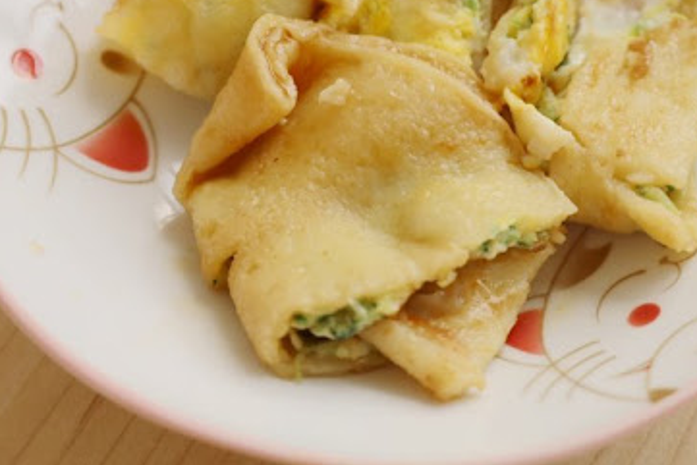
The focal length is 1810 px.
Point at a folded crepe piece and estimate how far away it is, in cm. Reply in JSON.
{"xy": [354, 193], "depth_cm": 30.1}
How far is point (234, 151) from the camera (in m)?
0.31
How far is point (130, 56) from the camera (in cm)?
32.5
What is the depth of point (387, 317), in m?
0.29
